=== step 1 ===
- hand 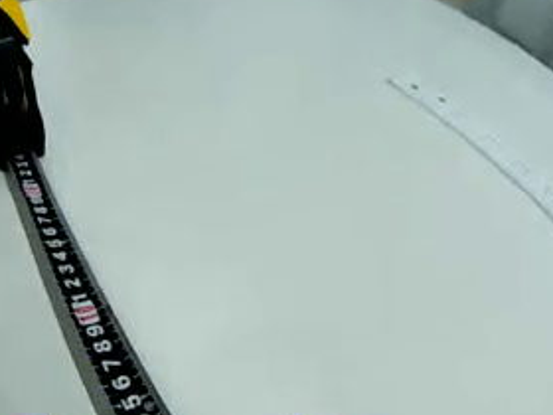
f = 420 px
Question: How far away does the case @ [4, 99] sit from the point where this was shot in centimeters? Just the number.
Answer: 22.5

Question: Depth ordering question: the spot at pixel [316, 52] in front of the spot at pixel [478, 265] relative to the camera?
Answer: no

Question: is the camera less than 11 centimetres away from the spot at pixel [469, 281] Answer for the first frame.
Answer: no

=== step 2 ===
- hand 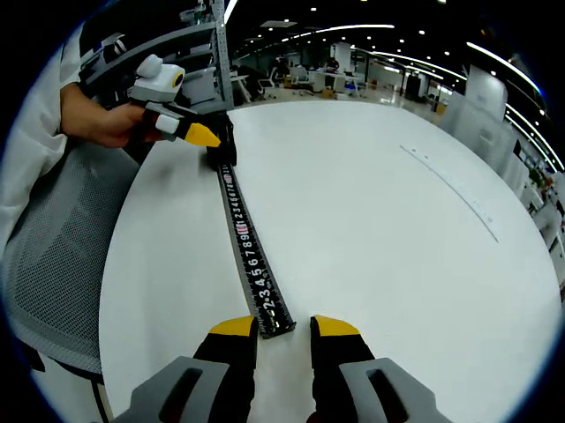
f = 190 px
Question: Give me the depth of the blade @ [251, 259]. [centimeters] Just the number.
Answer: 15.4

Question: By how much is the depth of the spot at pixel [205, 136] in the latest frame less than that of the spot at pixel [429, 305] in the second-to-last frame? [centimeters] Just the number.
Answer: 4.0

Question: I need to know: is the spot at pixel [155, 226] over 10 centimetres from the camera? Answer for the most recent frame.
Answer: yes

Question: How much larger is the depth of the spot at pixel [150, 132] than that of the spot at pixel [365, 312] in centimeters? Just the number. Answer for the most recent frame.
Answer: 7.1

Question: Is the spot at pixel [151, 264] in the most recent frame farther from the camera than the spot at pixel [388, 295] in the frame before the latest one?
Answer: no

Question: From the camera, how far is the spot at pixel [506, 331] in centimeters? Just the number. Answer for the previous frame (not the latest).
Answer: 23.3

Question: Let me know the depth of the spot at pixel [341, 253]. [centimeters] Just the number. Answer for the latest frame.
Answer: 16.9

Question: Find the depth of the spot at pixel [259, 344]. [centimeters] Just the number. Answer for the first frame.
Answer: 19.9

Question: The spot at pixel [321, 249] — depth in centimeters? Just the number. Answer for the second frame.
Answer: 17.3

